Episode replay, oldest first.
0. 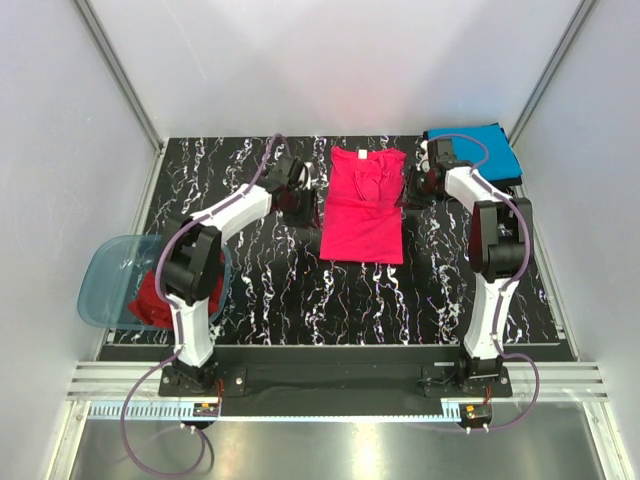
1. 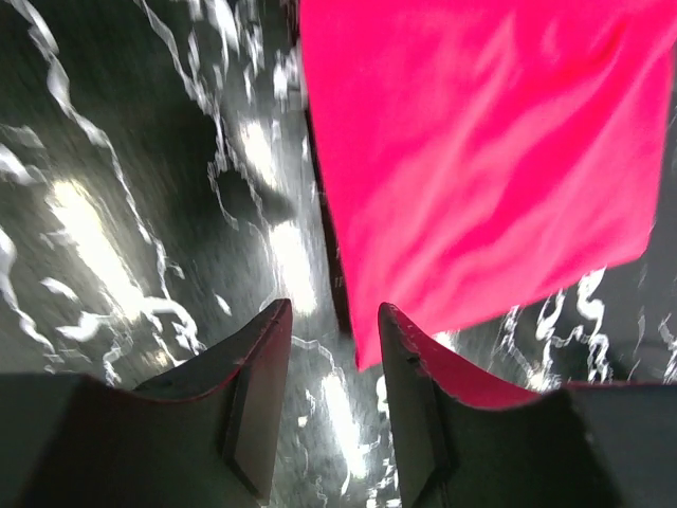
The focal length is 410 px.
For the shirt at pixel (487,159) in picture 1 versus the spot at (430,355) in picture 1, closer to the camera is the spot at (430,355) in picture 1.
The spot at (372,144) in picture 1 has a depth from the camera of 187 millimeters.
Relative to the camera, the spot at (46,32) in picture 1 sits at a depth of 143 millimeters.
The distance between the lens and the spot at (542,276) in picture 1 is 250 millimeters.
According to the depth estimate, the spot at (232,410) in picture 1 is 70 millimeters from the camera.
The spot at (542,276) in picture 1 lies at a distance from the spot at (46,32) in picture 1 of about 266 millimeters.
